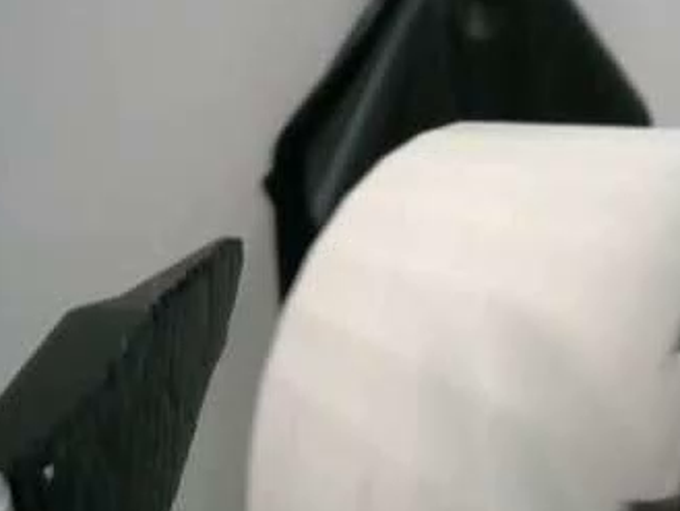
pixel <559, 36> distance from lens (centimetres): 44
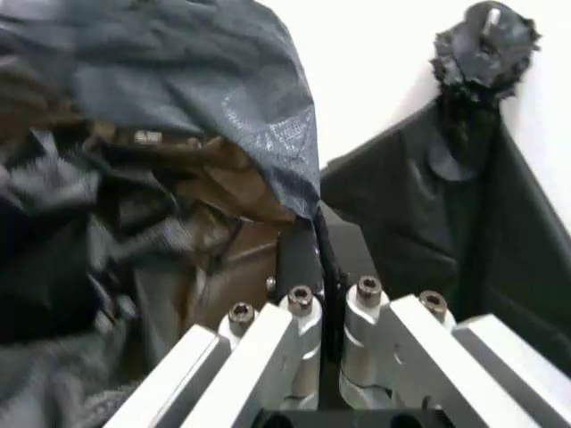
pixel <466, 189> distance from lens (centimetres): 29
